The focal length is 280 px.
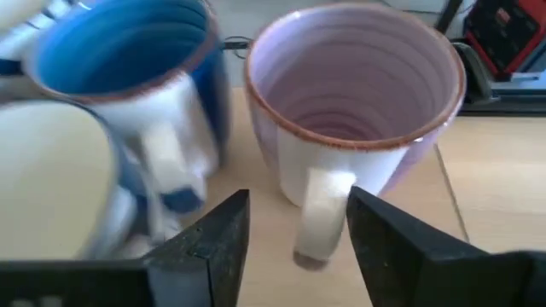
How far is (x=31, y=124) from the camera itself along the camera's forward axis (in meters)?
0.098

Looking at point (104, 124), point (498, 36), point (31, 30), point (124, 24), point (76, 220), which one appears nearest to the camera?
point (76, 220)

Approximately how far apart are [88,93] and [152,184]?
0.078 m

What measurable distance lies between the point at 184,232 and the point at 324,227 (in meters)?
0.057

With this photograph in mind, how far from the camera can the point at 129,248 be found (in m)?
0.089

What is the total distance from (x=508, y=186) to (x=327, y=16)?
224 mm

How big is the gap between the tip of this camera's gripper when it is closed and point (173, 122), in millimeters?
67

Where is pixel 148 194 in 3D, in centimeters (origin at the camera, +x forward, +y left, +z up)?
(10.5, 4.7, -1.5)

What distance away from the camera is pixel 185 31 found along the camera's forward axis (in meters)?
0.162

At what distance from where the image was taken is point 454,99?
0.348 ft

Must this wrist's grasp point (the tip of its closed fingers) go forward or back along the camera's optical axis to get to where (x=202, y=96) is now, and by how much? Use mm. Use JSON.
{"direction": "forward", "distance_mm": 24}

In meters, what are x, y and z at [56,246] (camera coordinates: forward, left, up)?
(0.074, 0.058, -0.025)

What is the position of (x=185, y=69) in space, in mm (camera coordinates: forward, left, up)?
(116, 37, 36)

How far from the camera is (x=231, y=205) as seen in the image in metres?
0.087

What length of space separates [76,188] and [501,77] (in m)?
1.788

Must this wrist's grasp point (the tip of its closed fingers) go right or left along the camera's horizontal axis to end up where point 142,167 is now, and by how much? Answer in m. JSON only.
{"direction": "left", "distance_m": 0.064}

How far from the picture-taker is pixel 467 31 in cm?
155.7

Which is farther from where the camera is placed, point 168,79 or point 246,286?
point 246,286

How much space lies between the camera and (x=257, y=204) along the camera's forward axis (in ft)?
0.631

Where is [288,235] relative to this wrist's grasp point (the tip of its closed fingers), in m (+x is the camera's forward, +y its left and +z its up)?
(0.071, 0.000, -0.034)

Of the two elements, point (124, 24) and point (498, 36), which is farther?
point (498, 36)

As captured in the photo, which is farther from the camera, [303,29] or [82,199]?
[303,29]

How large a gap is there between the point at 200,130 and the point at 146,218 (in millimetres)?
58

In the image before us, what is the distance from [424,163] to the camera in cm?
20.2

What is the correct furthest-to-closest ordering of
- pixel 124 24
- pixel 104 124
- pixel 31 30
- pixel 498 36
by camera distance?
1. pixel 498 36
2. pixel 124 24
3. pixel 31 30
4. pixel 104 124

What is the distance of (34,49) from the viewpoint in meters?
0.127

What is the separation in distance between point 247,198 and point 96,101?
0.071 metres
